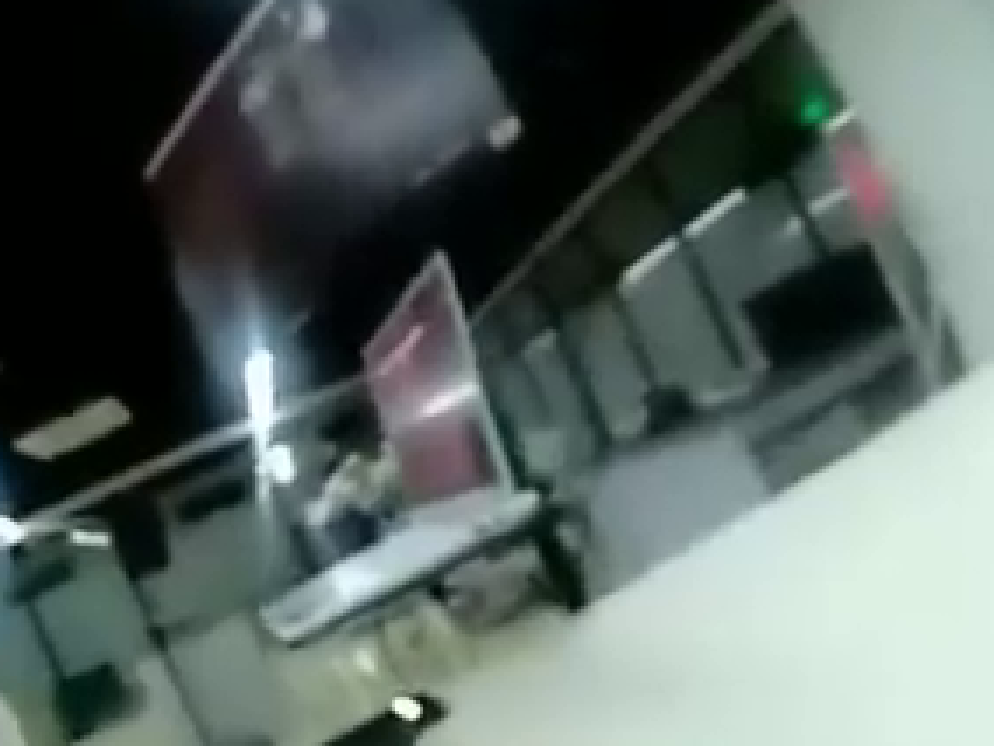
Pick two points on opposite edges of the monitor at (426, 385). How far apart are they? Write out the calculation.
Actual size ≈ 22.6 cm
Edge pixels: (400, 294), (459, 496)
Apparent size = √((459 - 400)² + (496 - 294)²) = 210 px
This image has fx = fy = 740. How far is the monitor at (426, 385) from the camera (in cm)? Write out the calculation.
Depth = focal length × actual size / apparent size = 740 × 22.6 / 210 = 79.6 cm
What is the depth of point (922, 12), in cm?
223.5
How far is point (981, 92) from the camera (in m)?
2.204
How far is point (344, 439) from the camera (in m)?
4.376
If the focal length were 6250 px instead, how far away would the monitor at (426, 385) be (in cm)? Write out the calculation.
Depth = focal length × actual size / apparent size = 6250 × 22.6 / 210 = 672.6 cm
